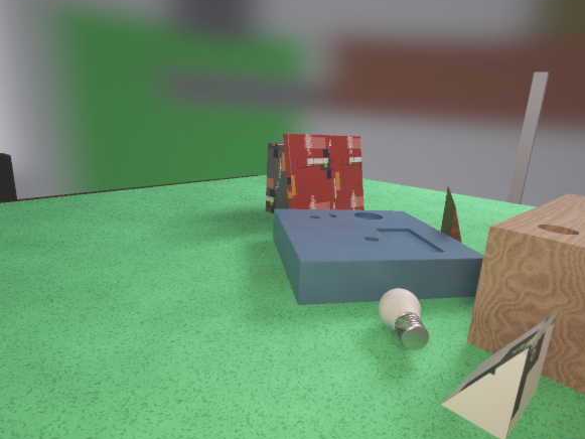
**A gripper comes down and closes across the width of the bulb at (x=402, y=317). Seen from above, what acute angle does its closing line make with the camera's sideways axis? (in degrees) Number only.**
1

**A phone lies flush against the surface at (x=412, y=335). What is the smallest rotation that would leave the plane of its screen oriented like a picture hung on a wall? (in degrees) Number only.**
0

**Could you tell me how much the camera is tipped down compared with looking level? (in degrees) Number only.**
15

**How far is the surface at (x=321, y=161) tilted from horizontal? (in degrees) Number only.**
79

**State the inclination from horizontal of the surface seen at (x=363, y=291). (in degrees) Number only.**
90

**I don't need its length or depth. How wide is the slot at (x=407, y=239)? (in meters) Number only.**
0.036

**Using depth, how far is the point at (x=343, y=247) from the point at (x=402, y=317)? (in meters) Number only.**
0.092

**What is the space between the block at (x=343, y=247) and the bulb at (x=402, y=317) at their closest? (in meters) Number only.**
0.025

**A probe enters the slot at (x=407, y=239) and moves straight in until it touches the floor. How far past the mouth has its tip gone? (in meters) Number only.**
0.003

